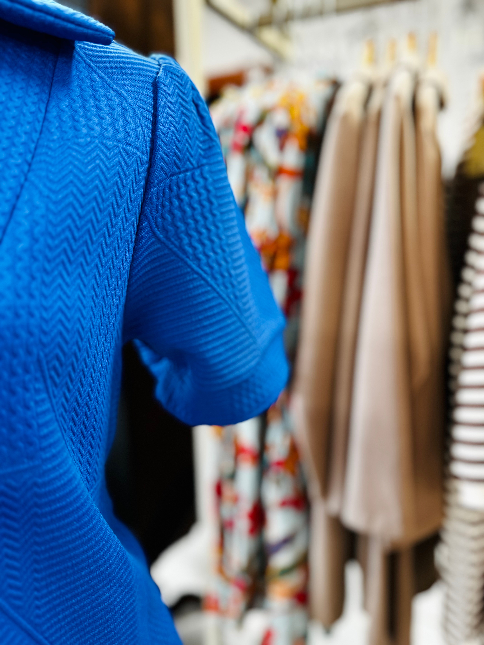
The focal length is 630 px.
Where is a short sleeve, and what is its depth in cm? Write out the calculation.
Pixel: (199, 276)
Edges: (165, 57), (222, 423)
Apparent span = sqrt((222 - 165)**2 + (423 - 57)**2) = 370 px
Actual span ~ 23.0 cm
Depth = focal length * actual span / apparent span = 630 * 23.0 / 370 = 39.2 cm
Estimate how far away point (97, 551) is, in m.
0.330
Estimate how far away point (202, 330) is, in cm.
39.1
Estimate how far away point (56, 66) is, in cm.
32.6
